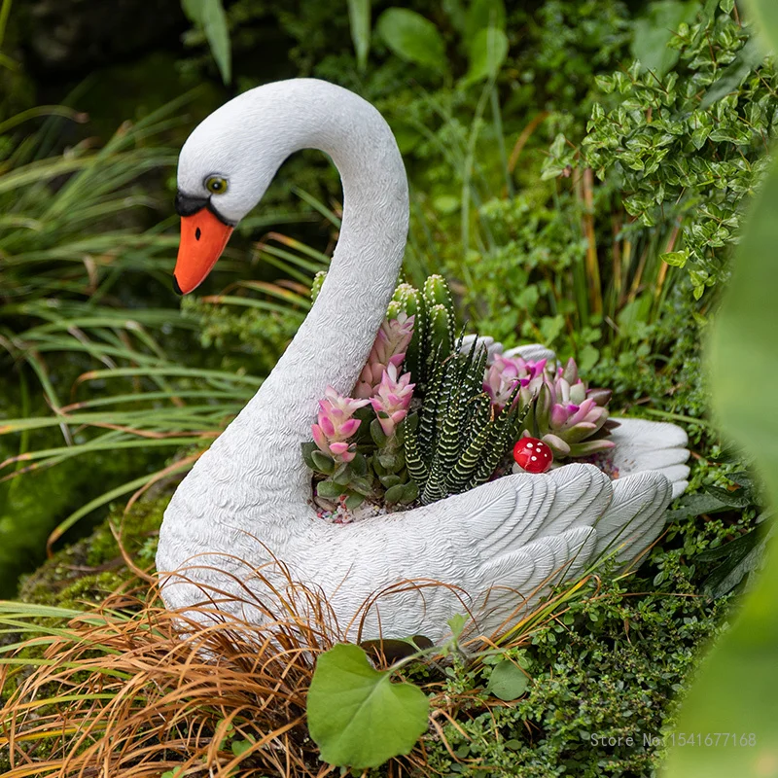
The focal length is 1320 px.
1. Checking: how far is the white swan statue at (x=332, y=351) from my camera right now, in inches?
Looks like 35.6 in.
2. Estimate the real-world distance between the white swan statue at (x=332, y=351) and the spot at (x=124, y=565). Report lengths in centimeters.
They're about 32.4 cm apart.
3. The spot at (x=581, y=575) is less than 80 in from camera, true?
yes
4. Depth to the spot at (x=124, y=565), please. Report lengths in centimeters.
Roughly 110.7 cm from the viewpoint.
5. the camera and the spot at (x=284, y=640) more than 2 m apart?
no
